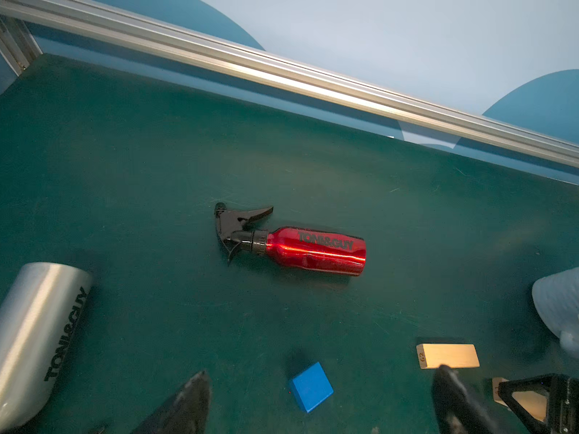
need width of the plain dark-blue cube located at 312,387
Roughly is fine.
0.03 m

